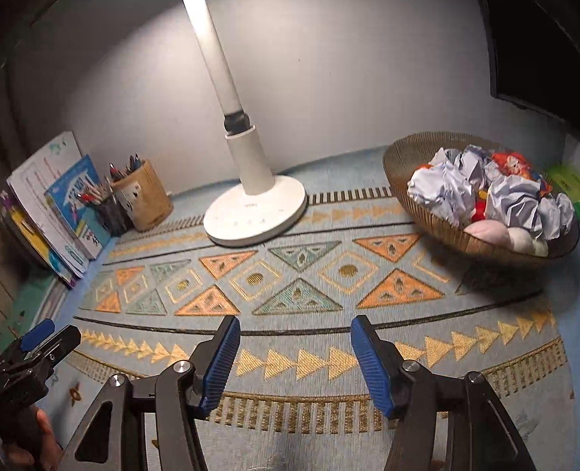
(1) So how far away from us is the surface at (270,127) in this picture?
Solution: From where the picture was taken, the surface at (270,127) is about 0.37 m away.
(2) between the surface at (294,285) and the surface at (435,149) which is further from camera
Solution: Of the surface at (294,285) and the surface at (435,149), the more distant from the viewpoint is the surface at (435,149).
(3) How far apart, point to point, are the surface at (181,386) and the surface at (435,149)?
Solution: Straight-line distance, the surface at (181,386) to the surface at (435,149): 0.39 m.
